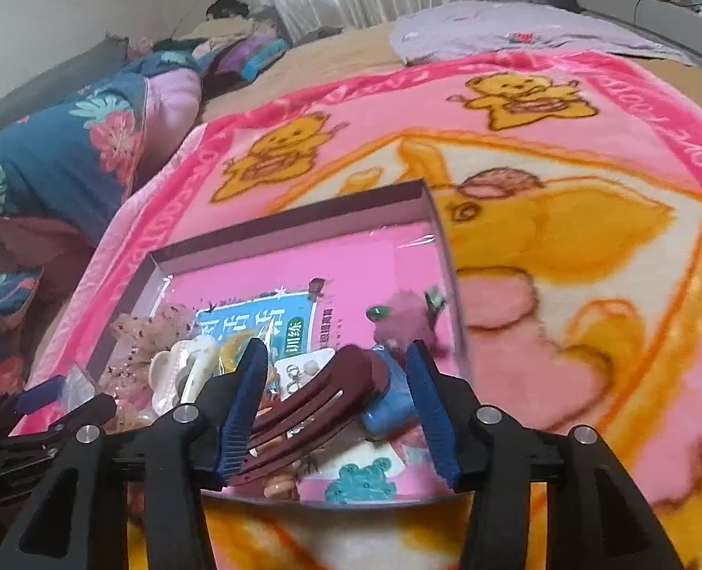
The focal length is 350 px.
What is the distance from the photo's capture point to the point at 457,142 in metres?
0.352

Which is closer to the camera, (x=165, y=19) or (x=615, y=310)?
(x=615, y=310)

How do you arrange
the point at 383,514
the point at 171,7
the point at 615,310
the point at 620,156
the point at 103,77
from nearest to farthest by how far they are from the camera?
the point at 383,514 < the point at 615,310 < the point at 620,156 < the point at 103,77 < the point at 171,7

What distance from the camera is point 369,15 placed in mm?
1931

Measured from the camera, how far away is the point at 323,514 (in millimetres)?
153

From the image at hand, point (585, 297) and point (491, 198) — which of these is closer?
point (585, 297)

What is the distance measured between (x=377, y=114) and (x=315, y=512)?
49.1 centimetres

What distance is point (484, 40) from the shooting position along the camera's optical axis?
0.579 metres

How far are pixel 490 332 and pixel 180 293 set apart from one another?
0.953 ft

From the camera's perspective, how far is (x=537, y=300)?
0.203m

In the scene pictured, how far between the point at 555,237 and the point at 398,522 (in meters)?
0.221

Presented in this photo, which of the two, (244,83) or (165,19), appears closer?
(244,83)

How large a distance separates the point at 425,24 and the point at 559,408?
4.036ft

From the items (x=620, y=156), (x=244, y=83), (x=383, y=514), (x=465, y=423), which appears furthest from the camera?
(x=244, y=83)

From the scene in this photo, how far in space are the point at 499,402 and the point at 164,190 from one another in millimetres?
579

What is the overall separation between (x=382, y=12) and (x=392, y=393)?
8.760ft

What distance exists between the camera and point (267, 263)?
0.309 m

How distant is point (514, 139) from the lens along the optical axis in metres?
0.327

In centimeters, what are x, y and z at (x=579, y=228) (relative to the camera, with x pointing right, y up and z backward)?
(18.1, 4.1, -22.4)

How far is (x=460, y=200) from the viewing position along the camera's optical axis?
0.954 ft

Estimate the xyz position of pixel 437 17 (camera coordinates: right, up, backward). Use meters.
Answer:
(0.351, 1.027, -0.999)

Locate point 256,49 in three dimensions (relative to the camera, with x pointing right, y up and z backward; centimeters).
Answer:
(-37.0, 93.6, -109.5)

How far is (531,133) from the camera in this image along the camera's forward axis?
0.324 metres
